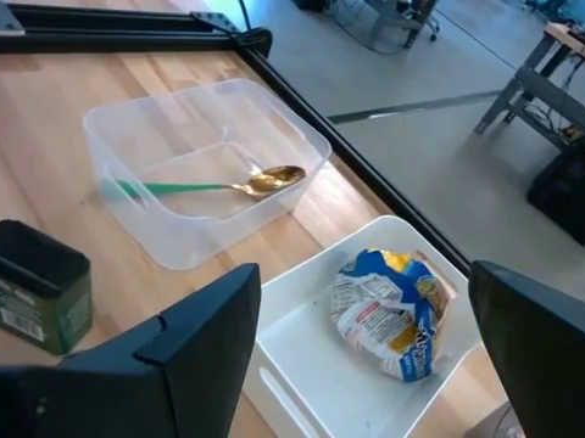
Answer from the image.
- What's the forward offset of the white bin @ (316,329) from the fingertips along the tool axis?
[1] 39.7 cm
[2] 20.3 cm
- [2] 20.3 cm
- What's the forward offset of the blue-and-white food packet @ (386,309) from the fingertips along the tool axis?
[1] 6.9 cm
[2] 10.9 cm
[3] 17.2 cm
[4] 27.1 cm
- [3] 17.2 cm
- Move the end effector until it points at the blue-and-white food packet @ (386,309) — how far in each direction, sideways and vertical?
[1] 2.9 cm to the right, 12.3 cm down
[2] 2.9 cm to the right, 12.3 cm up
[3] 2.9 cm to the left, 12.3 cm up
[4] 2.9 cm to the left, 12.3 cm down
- [1] 2.9 cm to the right, 12.3 cm down
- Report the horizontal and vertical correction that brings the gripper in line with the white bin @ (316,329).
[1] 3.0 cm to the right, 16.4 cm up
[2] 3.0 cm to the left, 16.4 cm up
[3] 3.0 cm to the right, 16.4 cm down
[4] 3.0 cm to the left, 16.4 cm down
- [4] 3.0 cm to the left, 16.4 cm down
